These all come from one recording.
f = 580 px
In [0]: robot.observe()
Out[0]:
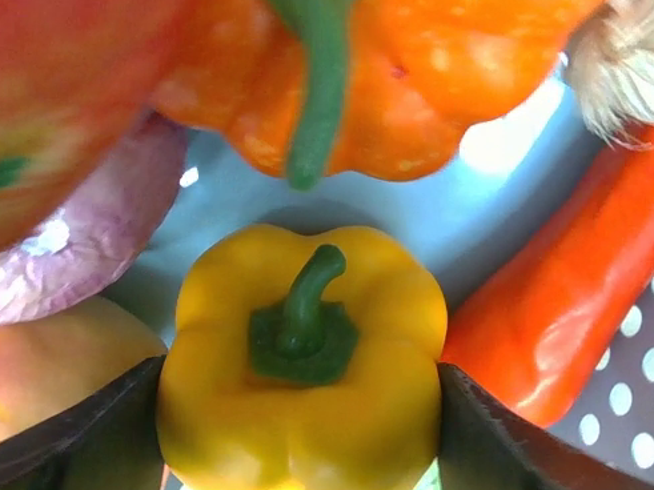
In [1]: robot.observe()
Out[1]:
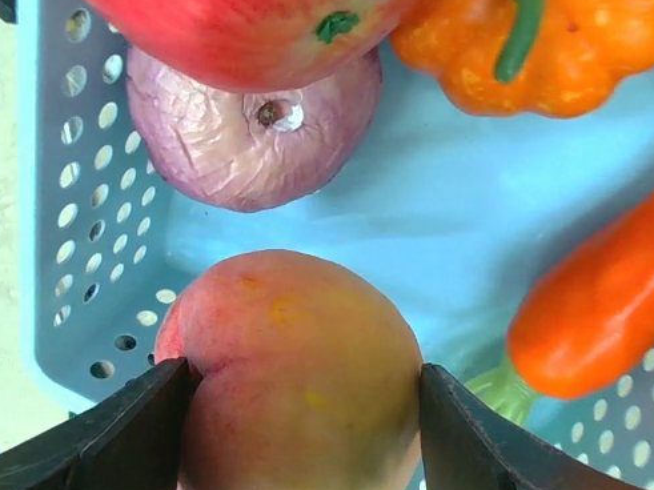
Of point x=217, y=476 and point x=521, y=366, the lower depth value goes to point x=217, y=476.
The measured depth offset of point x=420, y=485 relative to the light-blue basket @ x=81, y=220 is three centimetres.
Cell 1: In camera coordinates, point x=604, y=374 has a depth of eighteen centimetres.
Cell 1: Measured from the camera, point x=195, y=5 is nine centimetres away.
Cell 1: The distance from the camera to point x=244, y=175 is seventeen centimetres.
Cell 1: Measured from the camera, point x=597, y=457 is nineteen centimetres away.
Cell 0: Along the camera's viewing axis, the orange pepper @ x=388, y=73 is eight centimetres out.
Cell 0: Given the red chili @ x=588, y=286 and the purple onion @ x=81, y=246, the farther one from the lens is the red chili.
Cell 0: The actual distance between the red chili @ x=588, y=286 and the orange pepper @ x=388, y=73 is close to eight centimetres.
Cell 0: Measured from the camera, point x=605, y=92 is ten centimetres away.
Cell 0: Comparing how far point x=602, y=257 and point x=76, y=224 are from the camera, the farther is point x=602, y=257.
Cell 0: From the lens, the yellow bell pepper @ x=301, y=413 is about eleven centimetres away.
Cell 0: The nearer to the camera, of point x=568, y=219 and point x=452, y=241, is point x=568, y=219.
